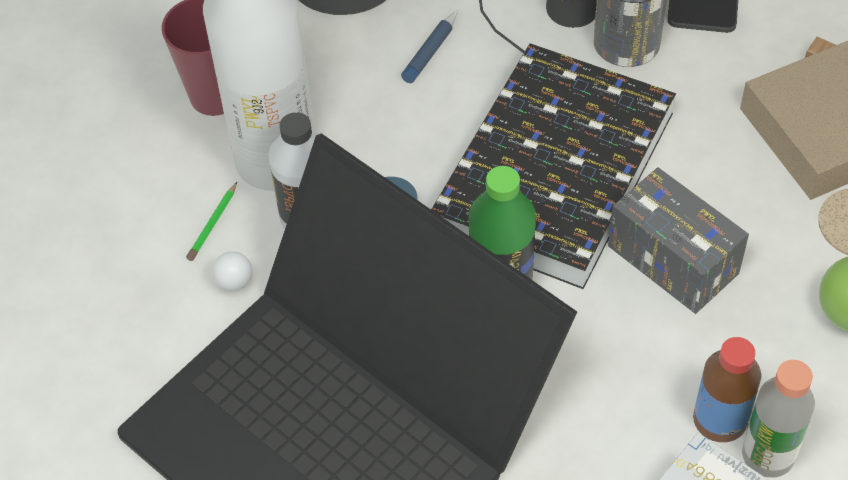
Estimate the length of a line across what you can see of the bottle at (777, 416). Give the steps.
Actual size ≈ 4.7 cm
Opposite edges: (754, 409), (807, 427)
Size in pixels = √((807 - 754)² + (427 - 409)²) = 56 px
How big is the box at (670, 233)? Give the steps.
Actual size ≈ 13.4 cm
Opposite edges: (623, 197), (730, 280)
Size in pixels = √((730 - 623)² + (280 - 197)²) = 135 px
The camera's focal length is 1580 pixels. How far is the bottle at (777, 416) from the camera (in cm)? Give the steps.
Depth = focal length · actual size / size in pixels = 1580 · 4.7 / 56 = 132.6 cm
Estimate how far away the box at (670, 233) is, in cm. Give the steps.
Depth = focal length · actual size / size in pixels = 1580 · 13.4 / 135 = 156.8 cm
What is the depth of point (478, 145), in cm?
162.9
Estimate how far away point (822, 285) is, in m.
1.508
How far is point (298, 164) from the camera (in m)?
1.520
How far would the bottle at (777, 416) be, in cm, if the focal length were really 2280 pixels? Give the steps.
Depth = focal length · actual size / size in pixels = 2280 · 4.7 / 56 = 191.4 cm
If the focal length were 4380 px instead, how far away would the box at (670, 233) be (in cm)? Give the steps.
Depth = focal length · actual size / size in pixels = 4380 · 13.4 / 135 = 434.8 cm
